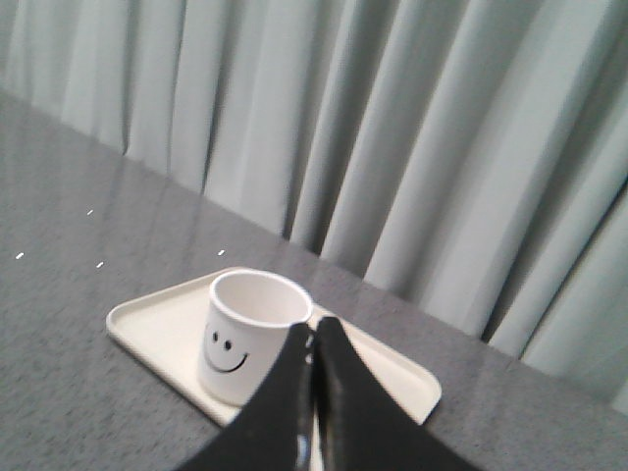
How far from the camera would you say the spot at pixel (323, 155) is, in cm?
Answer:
74.2
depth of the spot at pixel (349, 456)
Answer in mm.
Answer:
63
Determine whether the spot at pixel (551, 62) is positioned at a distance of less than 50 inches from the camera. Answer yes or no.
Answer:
Yes
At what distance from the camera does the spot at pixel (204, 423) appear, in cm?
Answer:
39.7
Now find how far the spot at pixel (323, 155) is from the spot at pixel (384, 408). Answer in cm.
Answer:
68.1
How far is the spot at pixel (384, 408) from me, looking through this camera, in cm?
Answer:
7.5
